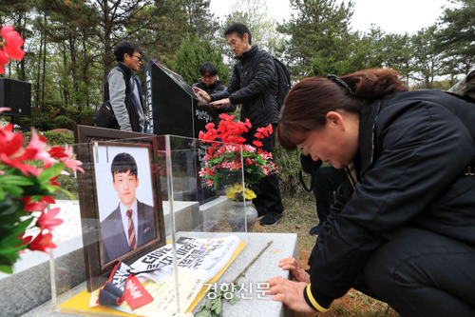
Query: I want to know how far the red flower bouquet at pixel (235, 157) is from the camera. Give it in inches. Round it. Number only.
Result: 65
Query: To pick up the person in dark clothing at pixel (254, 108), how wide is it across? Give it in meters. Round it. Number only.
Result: 0.47
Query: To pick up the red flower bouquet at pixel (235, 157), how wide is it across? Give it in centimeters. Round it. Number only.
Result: 42
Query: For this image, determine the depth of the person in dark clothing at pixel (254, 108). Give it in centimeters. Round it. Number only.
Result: 259
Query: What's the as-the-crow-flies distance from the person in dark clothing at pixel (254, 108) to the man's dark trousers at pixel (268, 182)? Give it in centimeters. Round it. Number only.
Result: 55
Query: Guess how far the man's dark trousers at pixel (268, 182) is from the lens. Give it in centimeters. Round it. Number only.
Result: 263
